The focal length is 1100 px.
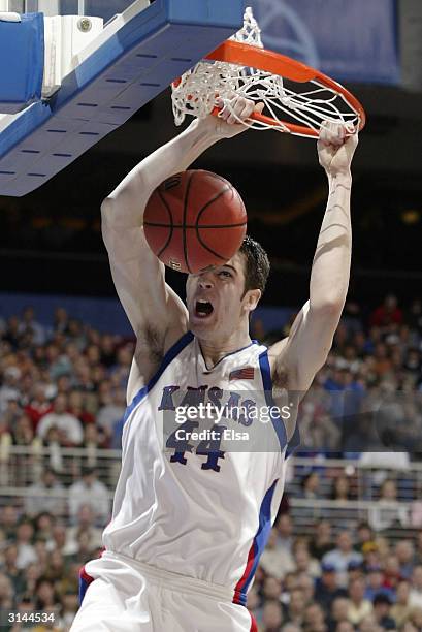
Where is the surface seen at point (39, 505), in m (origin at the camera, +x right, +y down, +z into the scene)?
(-1.60, 1.76, 10.29)

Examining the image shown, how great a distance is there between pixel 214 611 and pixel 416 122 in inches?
479

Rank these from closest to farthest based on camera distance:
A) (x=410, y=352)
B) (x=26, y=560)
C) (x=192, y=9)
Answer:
(x=192, y=9) → (x=26, y=560) → (x=410, y=352)

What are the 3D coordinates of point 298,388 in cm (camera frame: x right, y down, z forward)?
(30, 25, 379)

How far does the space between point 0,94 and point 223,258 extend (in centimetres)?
98

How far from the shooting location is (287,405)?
12.5ft

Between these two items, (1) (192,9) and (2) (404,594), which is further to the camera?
(2) (404,594)

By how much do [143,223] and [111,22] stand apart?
0.87 metres

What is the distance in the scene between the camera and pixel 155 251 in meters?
3.89

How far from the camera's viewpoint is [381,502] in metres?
10.8

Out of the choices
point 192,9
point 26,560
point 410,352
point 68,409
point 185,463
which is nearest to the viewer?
point 192,9

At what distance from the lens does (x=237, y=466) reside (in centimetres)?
371

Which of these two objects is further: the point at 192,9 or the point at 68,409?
the point at 68,409

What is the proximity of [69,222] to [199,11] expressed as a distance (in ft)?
45.0

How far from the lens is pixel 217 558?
12.0 feet

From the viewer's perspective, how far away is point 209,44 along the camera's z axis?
9.61ft

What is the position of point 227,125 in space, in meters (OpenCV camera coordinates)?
(0.06, -0.67, 3.86)

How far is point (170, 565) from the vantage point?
3.63 metres

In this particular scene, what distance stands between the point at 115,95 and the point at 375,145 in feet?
41.8

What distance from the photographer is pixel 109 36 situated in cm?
315

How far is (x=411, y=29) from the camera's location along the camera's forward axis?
1195 centimetres

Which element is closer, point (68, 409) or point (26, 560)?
point (26, 560)

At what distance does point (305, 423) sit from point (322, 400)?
3.76 ft
